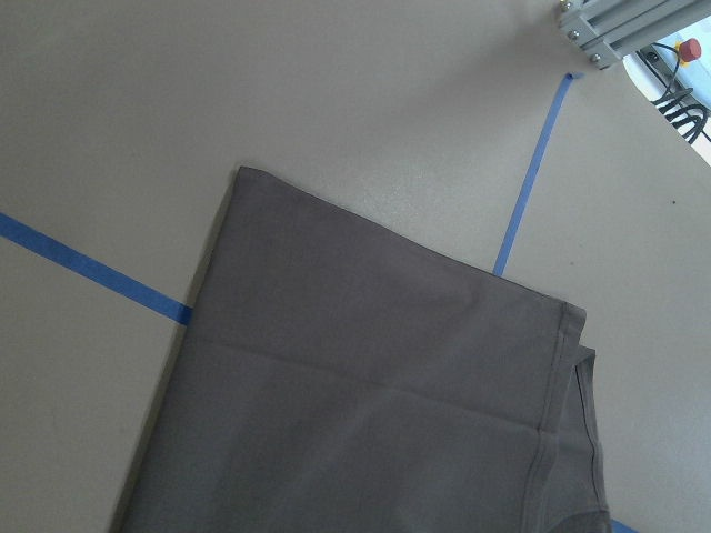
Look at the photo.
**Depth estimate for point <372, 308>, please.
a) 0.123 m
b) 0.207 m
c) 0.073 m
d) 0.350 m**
d) 0.350 m

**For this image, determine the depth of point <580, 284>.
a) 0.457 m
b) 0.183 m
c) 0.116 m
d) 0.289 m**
a) 0.457 m

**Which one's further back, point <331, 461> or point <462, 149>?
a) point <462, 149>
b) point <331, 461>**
a) point <462, 149>

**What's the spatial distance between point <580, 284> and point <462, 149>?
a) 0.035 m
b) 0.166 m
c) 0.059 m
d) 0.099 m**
b) 0.166 m

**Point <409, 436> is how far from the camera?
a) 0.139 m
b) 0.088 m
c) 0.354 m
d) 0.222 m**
c) 0.354 m

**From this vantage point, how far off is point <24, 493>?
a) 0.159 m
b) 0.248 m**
b) 0.248 m

